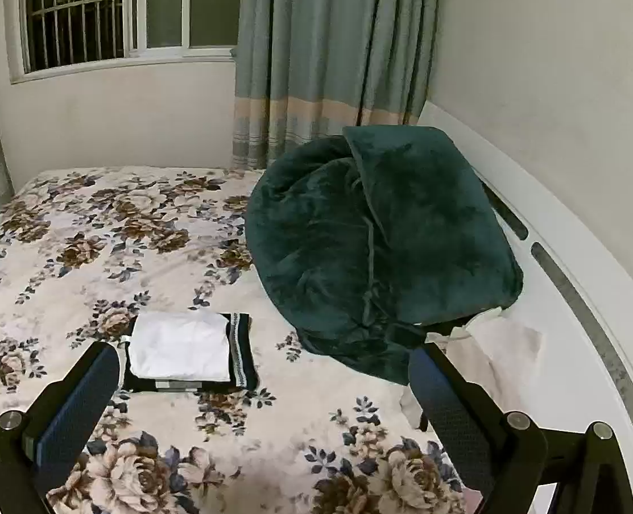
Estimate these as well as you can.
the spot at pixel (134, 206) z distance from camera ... 1.366 meters
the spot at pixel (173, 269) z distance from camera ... 1.103 meters
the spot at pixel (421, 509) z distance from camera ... 0.628 meters
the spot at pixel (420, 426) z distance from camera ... 0.800 meters
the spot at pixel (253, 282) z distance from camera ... 1.130 meters
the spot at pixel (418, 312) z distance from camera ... 0.928 meters
